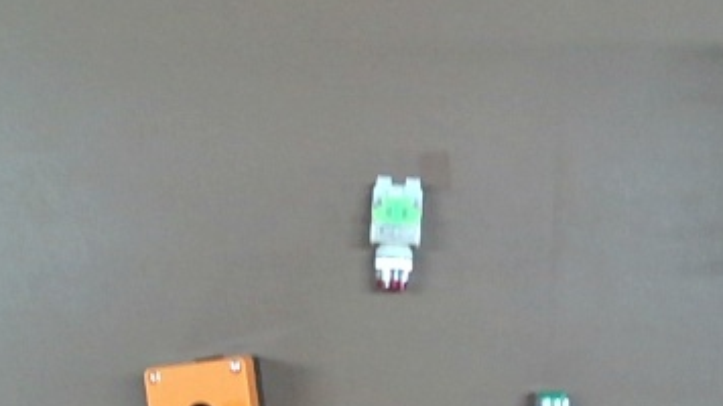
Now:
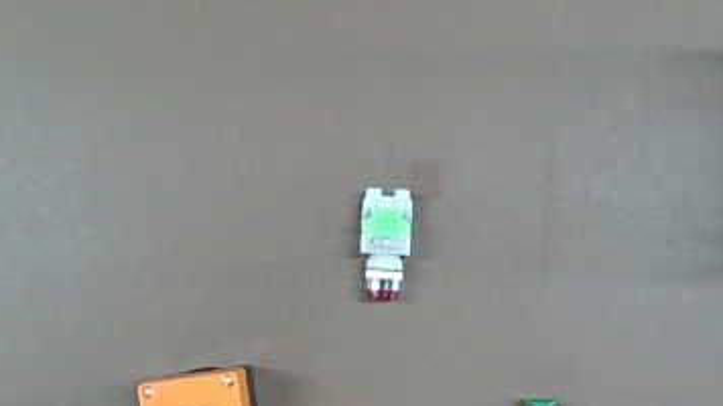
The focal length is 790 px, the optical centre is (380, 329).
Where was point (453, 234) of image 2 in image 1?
[464, 225]
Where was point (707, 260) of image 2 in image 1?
[718, 254]
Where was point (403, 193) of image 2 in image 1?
[413, 182]
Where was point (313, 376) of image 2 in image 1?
[321, 367]
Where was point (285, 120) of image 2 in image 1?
[296, 111]
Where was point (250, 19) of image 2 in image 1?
[263, 10]
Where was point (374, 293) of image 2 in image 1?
[385, 283]
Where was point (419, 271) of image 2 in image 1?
[429, 261]
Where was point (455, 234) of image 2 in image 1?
[466, 225]
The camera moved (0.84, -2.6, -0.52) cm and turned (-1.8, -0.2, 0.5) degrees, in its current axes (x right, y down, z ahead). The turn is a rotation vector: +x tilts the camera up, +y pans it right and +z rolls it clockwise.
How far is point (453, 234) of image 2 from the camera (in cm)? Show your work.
In image 1: (464, 225)
Lens distortion: small
With the camera's turn undone = (464, 225) rotated by (1.8, 0.2, -0.5) degrees = (466, 199)
Parallax in y = 199 − 234 = -35 px
Pixels from centre = 199 − 329 = -130 px
Depth = (focal length × move down − pixels from centre × move ahead) / parallax = (790 × (-2.6) − (-130) × (-0.52)) / (-35) = (-2054 − 67.6) / (-35) = -2121.6 / (-35) = 60.6 cm
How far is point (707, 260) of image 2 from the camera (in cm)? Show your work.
In image 1: (718, 254)
Lens distortion: small
With the camera's turn undone = (718, 254) rotated by (1.8, 0.2, -0.5) degrees = (722, 226)
Parallax in y = 226 − 260 = -34 px
Pixels from centre = 226 − 329 = -103 px
Depth = (focal length × move down − pixels from centre × move ahead) / parallax = (790 × (-2.6) − (-103) × (-0.52)) / (-34) = (-2054 − 53.56) / (-34) = -2107.56 / (-34) = 62.0 cm
